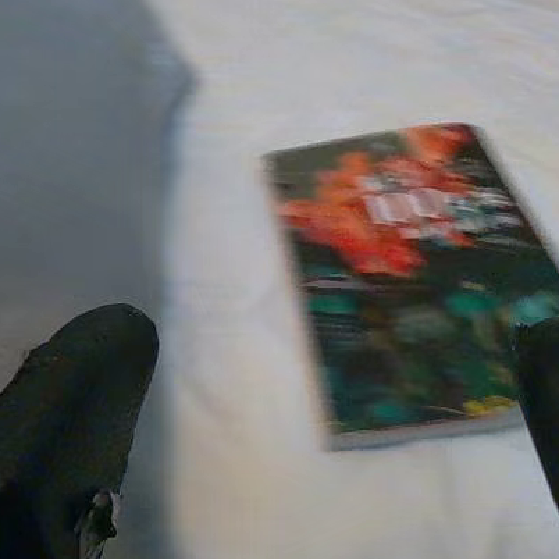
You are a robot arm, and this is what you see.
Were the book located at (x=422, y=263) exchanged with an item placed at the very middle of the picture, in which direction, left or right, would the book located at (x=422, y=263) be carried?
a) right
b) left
b
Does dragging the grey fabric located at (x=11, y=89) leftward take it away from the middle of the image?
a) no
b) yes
b
